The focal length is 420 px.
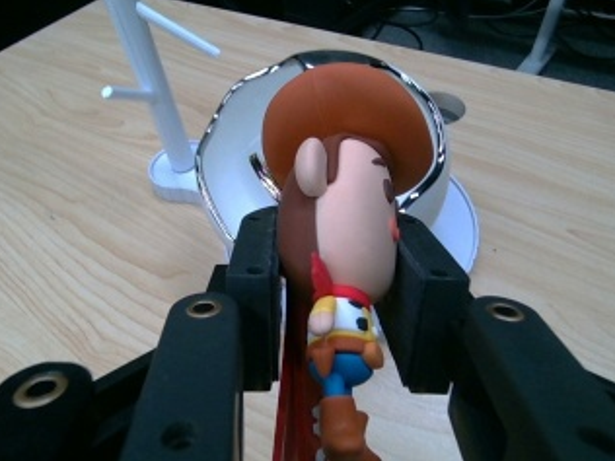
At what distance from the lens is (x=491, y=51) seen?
5.126 feet

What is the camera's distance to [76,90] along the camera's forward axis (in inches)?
18.00

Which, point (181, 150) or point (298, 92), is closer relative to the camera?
point (298, 92)

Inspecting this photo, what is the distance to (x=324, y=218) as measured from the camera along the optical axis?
0.276 ft

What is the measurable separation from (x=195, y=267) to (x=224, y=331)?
0.234 meters

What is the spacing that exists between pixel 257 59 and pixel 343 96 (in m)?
0.408

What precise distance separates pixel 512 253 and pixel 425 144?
0.209 metres

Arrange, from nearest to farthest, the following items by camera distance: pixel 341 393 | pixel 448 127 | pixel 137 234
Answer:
pixel 341 393, pixel 137 234, pixel 448 127

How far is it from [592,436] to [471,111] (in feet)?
1.190

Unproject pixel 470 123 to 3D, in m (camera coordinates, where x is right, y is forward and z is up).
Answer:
(0.137, 0.361, 0.091)

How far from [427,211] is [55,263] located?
0.264 metres

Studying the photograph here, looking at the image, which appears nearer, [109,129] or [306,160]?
[306,160]

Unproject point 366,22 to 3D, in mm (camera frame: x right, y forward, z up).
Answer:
(234, 1670, 822)

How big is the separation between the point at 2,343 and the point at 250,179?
7.76 inches

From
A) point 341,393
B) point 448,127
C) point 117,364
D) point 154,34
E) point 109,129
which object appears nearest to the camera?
point 341,393

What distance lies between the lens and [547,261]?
27.0 centimetres

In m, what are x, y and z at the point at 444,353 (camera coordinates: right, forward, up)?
(0.025, 0.079, -0.023)

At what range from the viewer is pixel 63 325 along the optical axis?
270 millimetres

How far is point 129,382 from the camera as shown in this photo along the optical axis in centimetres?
6.6

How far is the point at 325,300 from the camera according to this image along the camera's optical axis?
0.076 m

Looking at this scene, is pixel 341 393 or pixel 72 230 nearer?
pixel 341 393

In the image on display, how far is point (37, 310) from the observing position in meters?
0.279

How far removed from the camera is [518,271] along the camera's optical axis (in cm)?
26.8
